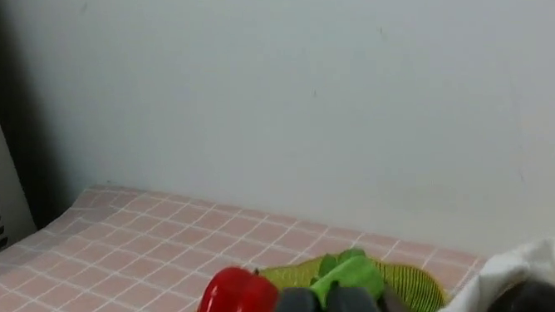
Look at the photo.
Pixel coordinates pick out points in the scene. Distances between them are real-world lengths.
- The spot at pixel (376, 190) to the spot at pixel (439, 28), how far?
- 7.8 inches
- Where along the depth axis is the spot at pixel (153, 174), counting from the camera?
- 40.0 inches
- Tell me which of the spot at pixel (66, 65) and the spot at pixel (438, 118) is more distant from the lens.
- the spot at pixel (66, 65)
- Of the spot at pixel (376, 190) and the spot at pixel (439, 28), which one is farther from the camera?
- the spot at pixel (376, 190)
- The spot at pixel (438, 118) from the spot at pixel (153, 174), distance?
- 17.9 inches
